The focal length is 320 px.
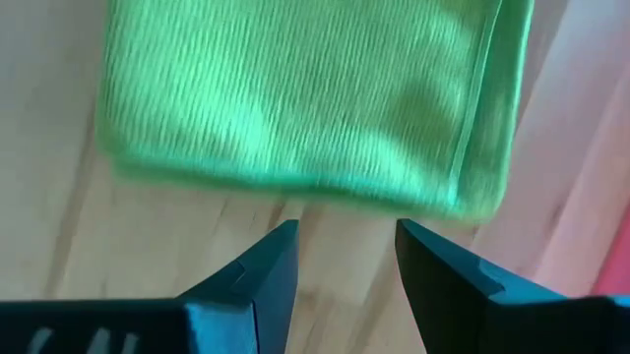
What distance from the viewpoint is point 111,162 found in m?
0.13

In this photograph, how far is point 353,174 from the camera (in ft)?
0.41

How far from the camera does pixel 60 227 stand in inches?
5.17

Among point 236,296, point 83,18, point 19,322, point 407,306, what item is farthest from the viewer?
point 407,306

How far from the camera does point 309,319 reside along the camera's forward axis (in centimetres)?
15.5

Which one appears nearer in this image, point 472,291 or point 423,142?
point 472,291

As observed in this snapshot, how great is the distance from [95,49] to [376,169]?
120 millimetres

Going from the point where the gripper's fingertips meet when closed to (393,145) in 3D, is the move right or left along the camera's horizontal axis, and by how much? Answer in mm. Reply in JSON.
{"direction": "right", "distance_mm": 19}

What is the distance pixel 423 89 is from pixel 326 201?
2.48 inches

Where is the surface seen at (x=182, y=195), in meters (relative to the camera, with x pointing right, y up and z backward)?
(-0.059, -0.007, -0.137)

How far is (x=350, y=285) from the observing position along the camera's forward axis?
0.510ft

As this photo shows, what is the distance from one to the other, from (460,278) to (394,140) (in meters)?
0.07

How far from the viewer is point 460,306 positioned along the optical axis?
0.07 metres

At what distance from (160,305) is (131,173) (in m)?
0.12

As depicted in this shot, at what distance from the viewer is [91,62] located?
12.4cm

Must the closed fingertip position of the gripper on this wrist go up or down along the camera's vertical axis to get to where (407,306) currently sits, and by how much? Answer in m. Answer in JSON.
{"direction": "down", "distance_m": 0.047}

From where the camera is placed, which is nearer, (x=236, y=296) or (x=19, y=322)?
(x=19, y=322)

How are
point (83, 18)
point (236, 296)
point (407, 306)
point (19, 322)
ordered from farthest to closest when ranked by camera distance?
point (407, 306) → point (83, 18) → point (236, 296) → point (19, 322)

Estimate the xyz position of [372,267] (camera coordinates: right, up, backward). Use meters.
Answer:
(0.026, -0.044, -0.156)

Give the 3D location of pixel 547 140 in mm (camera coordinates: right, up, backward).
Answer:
(116, 19, -161)

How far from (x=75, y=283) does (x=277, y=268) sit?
0.12m

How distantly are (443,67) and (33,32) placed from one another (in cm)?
15.8

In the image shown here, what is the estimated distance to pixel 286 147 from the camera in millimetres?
121

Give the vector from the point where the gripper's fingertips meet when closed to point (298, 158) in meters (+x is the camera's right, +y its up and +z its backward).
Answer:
(-0.018, 0.026, -0.013)

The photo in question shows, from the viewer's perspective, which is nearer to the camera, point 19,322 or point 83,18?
point 19,322

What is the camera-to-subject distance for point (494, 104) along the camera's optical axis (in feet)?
0.43

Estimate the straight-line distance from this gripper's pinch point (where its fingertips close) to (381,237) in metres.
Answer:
0.05
